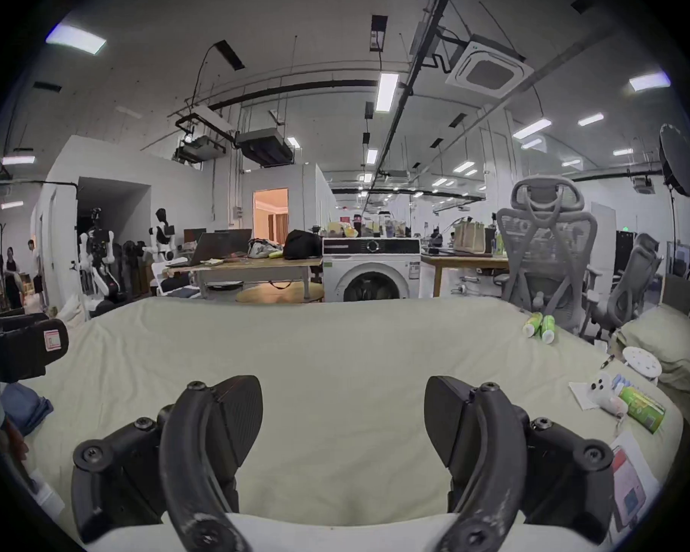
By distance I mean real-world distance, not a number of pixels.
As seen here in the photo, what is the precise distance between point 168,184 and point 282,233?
3.649 meters

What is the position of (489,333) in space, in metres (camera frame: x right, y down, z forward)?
(0.440, 0.171, 0.546)

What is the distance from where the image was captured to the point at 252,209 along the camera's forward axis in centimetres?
587.7

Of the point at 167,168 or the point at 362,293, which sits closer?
the point at 362,293

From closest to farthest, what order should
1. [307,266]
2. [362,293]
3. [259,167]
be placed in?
[307,266], [362,293], [259,167]

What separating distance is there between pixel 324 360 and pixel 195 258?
102.2cm

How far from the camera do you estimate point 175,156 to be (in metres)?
3.905

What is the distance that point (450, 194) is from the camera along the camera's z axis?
708.1 centimetres

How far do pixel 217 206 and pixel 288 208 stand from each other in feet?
6.866

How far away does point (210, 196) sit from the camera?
5115mm

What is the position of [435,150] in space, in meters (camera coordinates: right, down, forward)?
(3.640, -5.102, 7.286)

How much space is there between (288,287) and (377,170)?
6.987 meters

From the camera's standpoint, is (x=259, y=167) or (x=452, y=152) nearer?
(x=259, y=167)

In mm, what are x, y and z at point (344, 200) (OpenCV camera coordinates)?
(-24, -2784, 7633)

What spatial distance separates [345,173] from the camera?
7427mm

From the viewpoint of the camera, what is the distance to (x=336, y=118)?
6153 millimetres

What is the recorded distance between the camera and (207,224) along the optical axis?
16.812 ft

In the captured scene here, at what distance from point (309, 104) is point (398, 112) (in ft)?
10.151

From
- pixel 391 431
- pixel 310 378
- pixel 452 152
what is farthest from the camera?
pixel 452 152

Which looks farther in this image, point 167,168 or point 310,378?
point 167,168

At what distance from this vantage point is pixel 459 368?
0.398m

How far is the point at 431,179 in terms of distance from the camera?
747.8 cm

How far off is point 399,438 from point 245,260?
1233 millimetres
